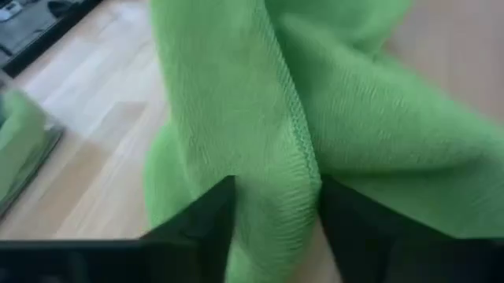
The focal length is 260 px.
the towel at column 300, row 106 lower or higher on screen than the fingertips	Higher
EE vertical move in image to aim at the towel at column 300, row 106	Up
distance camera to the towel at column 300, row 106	10 cm
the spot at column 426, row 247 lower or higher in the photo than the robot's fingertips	Lower
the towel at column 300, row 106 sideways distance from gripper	Right 1 cm
